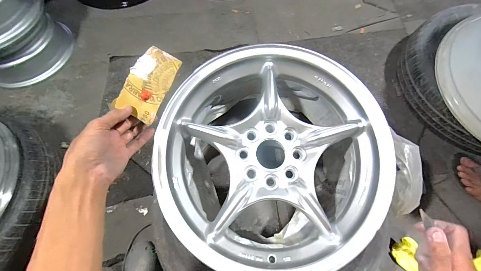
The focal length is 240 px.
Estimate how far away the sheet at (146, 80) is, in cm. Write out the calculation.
Endpoints: (164, 51), (133, 115)
True size ~ 11.2 cm
Size in the image = sqrt((164 - 133)**2 + (115 - 51)**2) = 71 px
Distance from the camera = focal length * true size / size in the image = 240 * 11.2 / 71 = 37.9 cm
